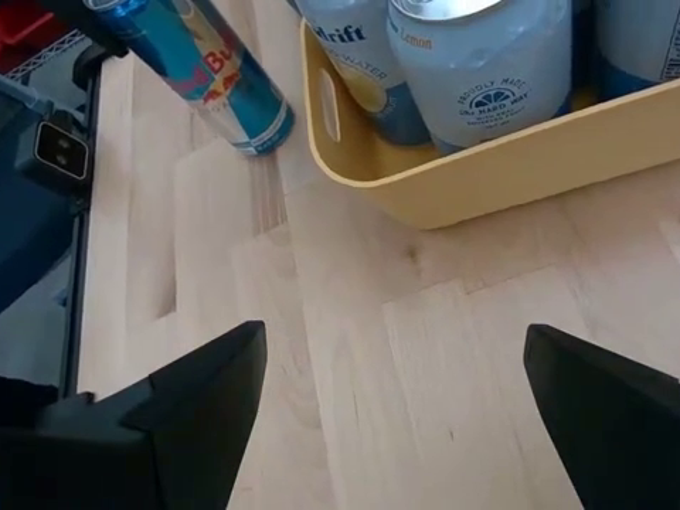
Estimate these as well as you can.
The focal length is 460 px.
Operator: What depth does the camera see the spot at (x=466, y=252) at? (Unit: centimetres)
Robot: 24.5
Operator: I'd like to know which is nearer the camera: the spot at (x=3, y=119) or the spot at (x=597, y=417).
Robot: spot at (x=597, y=417)
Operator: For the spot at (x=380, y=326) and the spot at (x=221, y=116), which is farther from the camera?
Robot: spot at (x=221, y=116)
